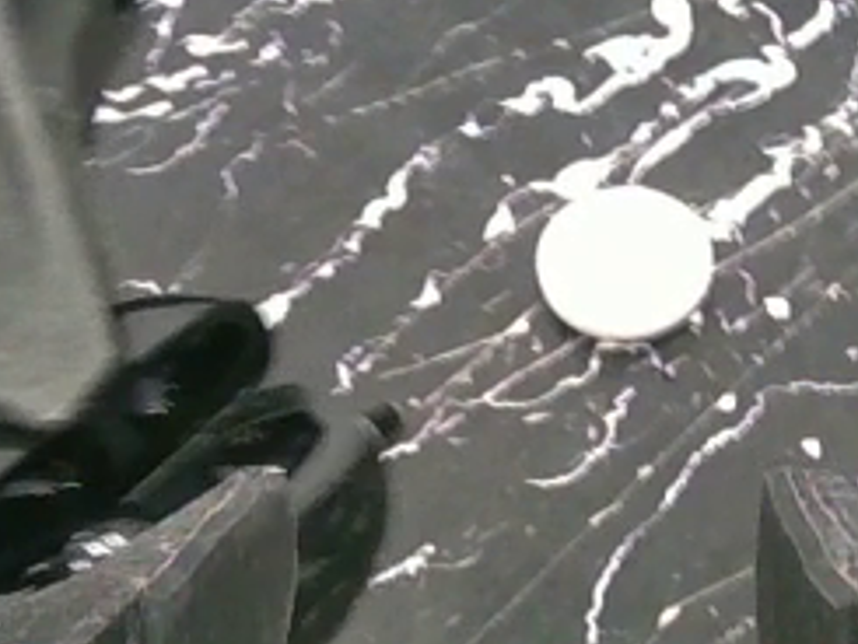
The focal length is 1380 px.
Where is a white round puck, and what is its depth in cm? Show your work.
Position in the image: (621, 264)
Edges: (537, 264), (712, 264)
Apparent size = 712 - 537 = 175 px
Real size ~ 5.0 cm
Depth = focal length * real size / apparent size = 1380 * 5.0 / 175 = 39.4 cm
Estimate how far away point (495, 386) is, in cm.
38.8
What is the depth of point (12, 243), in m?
0.165
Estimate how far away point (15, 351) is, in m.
0.158
